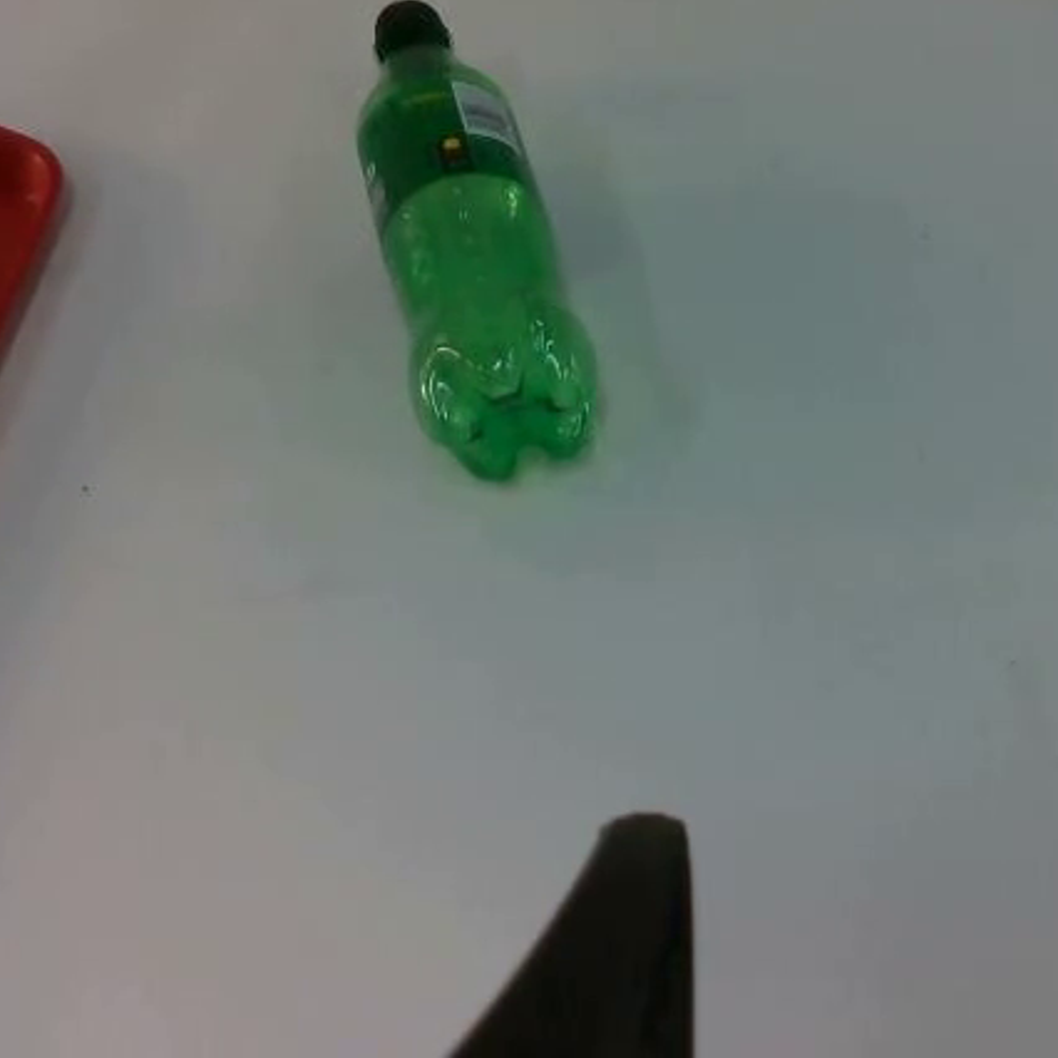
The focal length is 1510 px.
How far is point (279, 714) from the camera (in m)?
0.46
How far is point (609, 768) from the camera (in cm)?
44.4
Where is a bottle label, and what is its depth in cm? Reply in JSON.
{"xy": [440, 127], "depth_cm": 52.9}
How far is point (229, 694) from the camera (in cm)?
46.7
